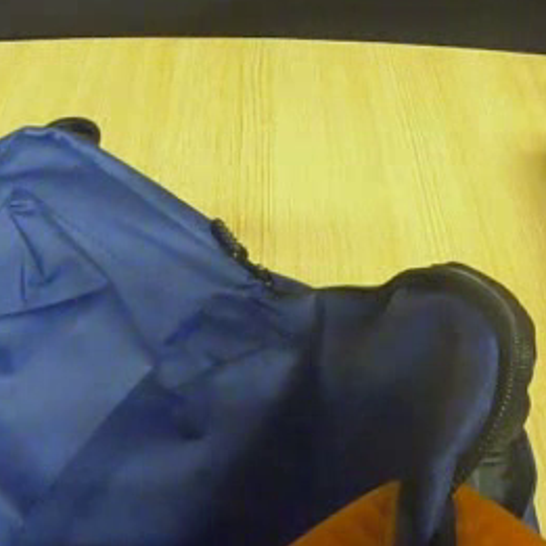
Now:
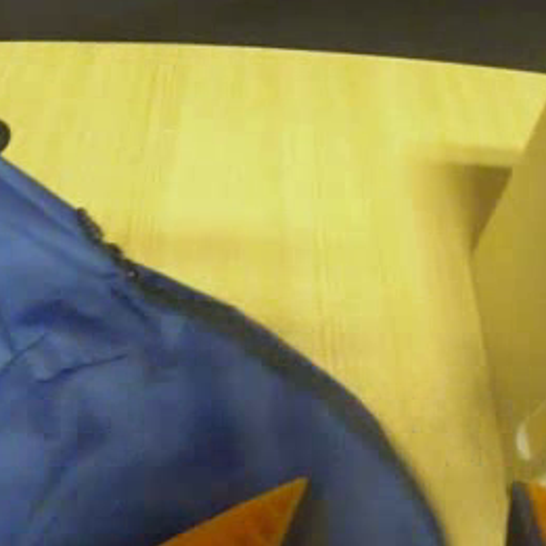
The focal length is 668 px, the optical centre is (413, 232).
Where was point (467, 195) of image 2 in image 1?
out of view
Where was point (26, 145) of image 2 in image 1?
[119, 146]
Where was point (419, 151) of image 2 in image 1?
[515, 142]
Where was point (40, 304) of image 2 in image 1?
[180, 313]
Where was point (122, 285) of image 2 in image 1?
[265, 288]
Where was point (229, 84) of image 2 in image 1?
[320, 79]
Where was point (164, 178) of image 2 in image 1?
[268, 176]
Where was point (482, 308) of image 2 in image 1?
out of view
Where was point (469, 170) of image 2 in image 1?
out of view
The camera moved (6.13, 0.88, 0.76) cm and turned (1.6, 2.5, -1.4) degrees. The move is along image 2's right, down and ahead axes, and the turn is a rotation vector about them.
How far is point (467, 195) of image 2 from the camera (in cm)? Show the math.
In image 1: out of view, so can't triangulate
Depth ≈ 56.1 cm
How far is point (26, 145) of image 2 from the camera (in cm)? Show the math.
In image 1: (119, 146)
Lens distortion: too large to triangulate
Depth ≈ 48.3 cm
